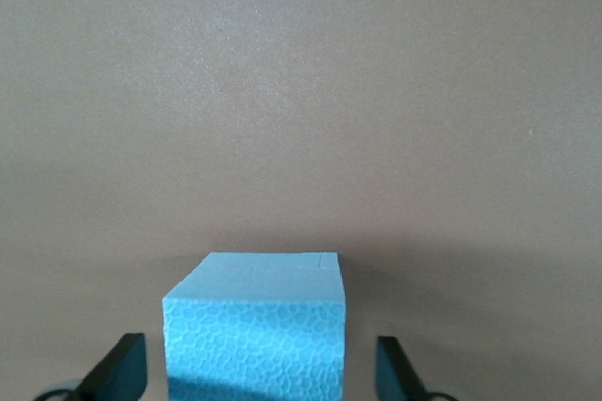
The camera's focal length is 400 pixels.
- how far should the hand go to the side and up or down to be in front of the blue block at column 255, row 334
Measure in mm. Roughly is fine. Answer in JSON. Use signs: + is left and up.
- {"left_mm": 0, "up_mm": 23}
